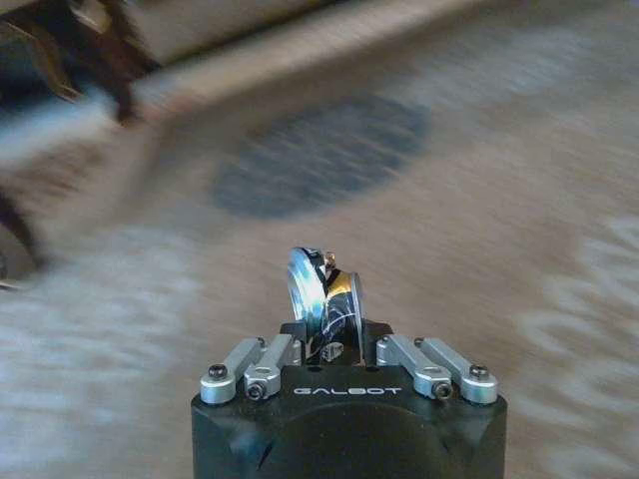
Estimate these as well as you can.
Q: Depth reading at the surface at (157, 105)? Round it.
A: 121cm
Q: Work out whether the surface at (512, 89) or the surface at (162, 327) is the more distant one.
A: the surface at (512, 89)
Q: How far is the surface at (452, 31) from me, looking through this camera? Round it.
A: 87cm
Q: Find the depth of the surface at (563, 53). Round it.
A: 62cm
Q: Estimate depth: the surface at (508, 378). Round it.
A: 27cm
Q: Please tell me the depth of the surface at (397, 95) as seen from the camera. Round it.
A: 70cm
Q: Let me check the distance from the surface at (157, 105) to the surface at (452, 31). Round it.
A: 87cm
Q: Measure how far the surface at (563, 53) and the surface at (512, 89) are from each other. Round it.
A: 13cm
